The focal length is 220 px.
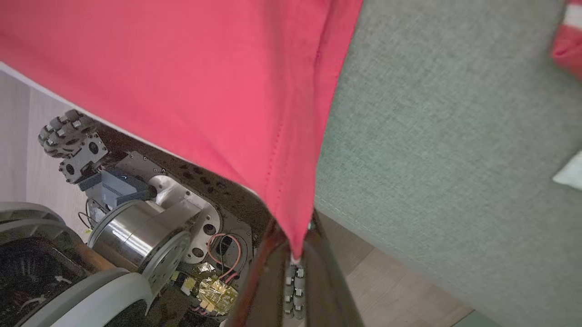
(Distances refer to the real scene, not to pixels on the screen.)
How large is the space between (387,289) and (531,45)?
1.946ft

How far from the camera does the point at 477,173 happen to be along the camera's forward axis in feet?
0.471

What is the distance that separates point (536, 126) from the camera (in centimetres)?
12.4

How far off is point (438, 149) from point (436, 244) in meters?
0.077

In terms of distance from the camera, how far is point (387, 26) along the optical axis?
13.1cm

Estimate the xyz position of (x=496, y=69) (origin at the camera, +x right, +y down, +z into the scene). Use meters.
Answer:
(0.116, -0.063, 0.122)

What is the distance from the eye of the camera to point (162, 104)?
163mm

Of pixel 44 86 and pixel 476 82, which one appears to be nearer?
pixel 476 82

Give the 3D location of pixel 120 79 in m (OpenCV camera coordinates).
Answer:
(-0.132, -0.079, 0.169)

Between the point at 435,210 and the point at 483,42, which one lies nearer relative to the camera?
the point at 483,42

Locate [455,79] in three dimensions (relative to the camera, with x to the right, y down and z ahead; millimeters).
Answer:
(97, -61, 129)

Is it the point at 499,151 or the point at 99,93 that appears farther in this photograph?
the point at 99,93

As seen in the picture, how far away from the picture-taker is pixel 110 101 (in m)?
0.175

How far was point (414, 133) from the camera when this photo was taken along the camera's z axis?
0.483ft

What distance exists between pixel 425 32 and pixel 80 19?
0.247 m

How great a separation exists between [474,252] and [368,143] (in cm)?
11.5

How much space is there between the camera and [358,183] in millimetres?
176

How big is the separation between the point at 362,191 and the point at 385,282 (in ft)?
1.644

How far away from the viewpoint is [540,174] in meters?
0.132

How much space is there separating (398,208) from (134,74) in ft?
0.735

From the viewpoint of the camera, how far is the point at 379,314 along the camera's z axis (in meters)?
0.602
